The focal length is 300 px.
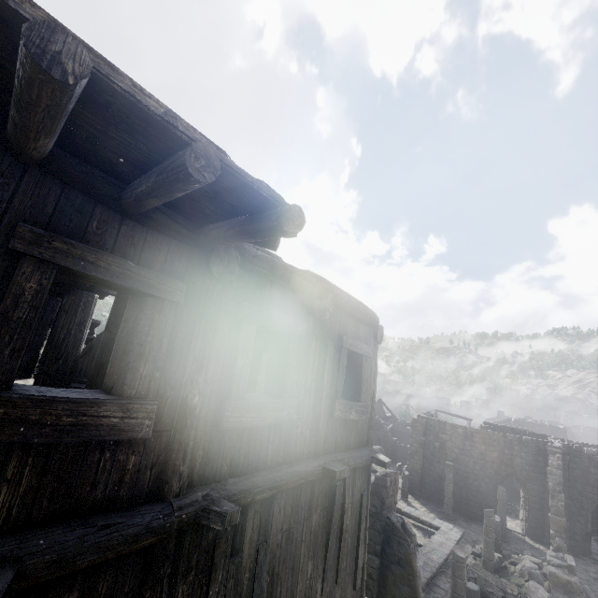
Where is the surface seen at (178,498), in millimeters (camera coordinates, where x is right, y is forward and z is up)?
(-1138, 2834, -1891)

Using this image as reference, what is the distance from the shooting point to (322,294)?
16.4 feet

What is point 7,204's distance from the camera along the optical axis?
2082mm

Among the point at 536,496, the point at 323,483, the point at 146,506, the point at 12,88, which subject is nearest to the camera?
the point at 12,88

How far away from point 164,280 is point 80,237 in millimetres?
729

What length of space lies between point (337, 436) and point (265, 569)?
84.6 inches

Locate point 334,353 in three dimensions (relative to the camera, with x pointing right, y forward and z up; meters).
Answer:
(0.64, 5.30, -0.97)

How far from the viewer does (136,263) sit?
277cm

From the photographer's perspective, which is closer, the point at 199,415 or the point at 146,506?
the point at 146,506

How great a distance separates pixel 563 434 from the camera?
47906 millimetres

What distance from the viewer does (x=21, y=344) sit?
6.80ft

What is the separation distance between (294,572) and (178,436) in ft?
9.60

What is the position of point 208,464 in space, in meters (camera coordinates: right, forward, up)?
(-0.97, 3.21, -1.78)

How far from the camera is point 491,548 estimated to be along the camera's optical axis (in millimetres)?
15969

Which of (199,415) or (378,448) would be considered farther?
(378,448)

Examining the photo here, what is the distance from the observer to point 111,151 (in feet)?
7.03

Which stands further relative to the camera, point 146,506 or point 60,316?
point 60,316

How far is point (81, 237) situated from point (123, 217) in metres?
0.42

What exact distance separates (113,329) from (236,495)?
2985mm

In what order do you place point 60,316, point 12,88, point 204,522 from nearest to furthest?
1. point 12,88
2. point 204,522
3. point 60,316

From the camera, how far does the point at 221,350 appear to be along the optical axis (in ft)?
11.2

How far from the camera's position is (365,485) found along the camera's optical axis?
5.98 metres

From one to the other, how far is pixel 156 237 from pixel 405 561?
12.7 m
